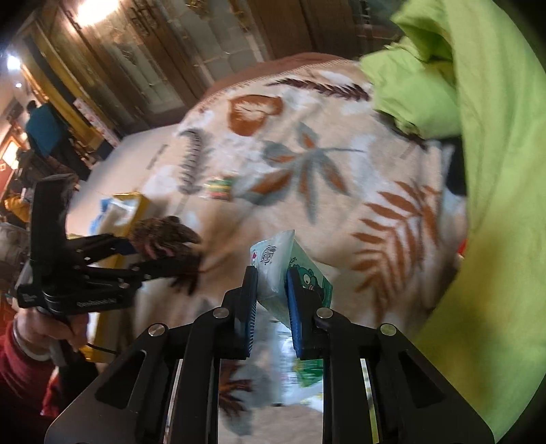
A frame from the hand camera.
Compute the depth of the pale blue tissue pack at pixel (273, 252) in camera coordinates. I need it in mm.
Roughly 121 mm.
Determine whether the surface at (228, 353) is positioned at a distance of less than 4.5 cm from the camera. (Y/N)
N.
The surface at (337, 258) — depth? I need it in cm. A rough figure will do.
Roughly 20 cm.
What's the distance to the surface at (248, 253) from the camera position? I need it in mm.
Roughly 235 mm.
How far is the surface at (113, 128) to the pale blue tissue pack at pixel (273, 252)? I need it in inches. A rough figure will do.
Roughly 113 in.
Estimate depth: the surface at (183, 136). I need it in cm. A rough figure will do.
Roughly 41 cm.
